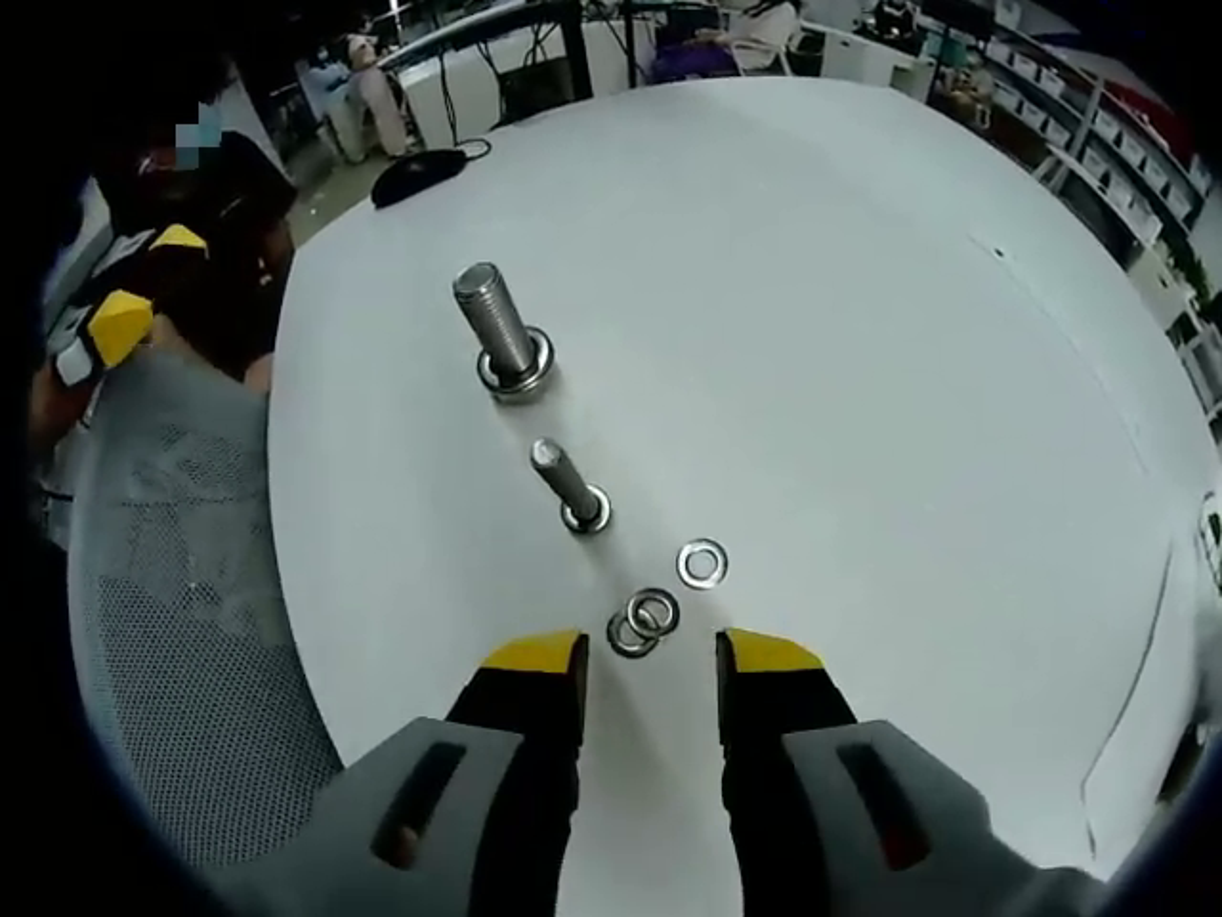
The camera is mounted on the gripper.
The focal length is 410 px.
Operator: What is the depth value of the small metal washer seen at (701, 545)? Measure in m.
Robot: Estimated at 0.151 metres.
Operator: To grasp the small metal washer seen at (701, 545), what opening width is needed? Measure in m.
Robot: About 0.019 metres.
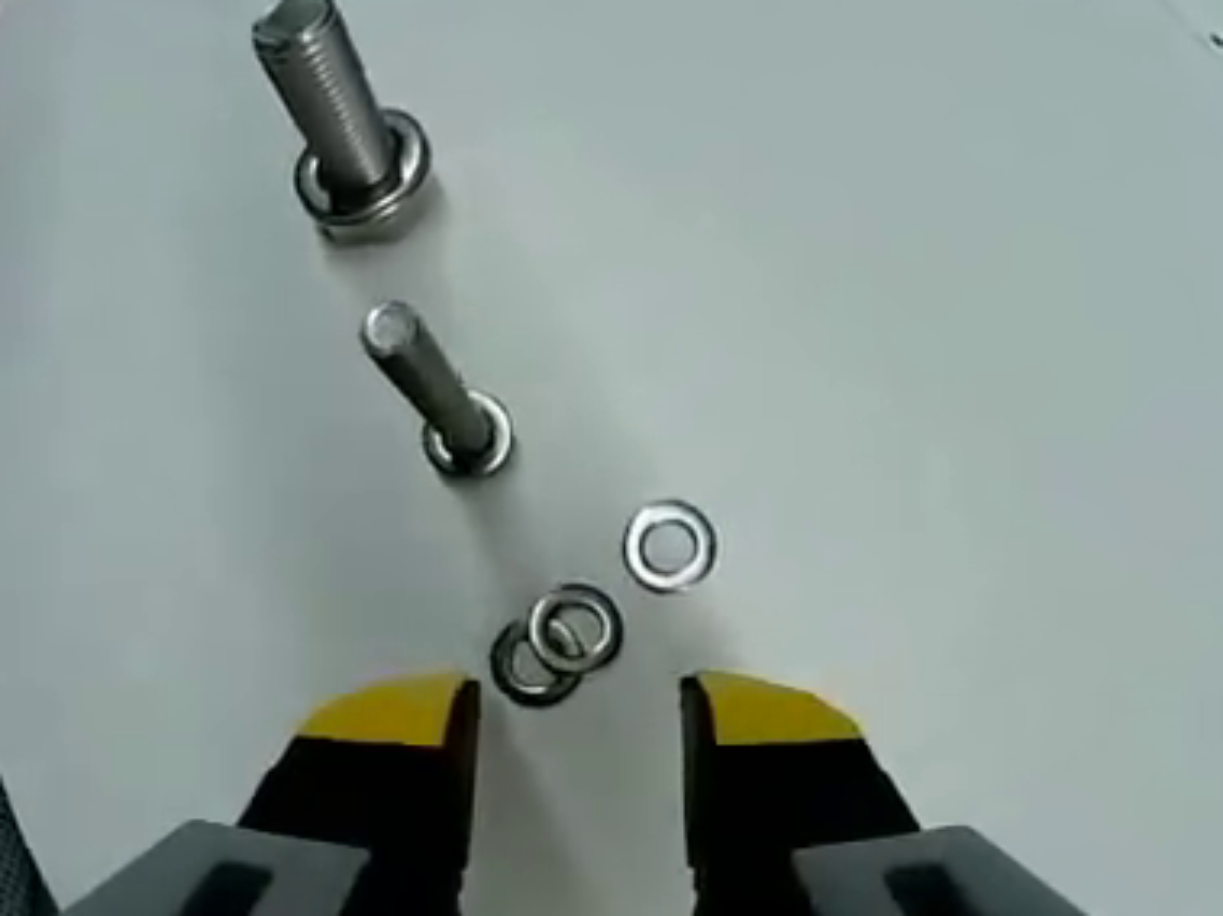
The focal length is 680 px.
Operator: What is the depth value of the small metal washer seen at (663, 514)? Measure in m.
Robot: Estimated at 0.142 metres.
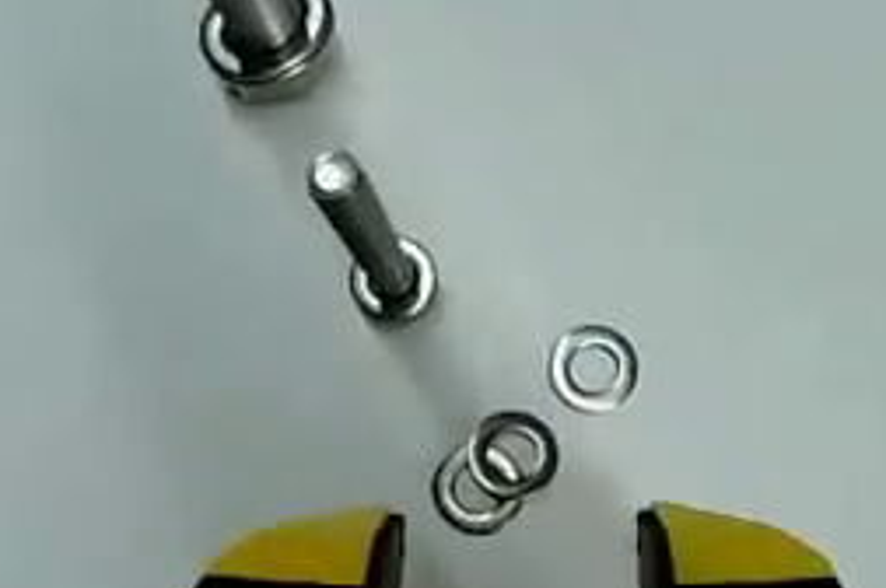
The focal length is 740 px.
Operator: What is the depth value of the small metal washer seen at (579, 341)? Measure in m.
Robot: Estimated at 0.163 metres.
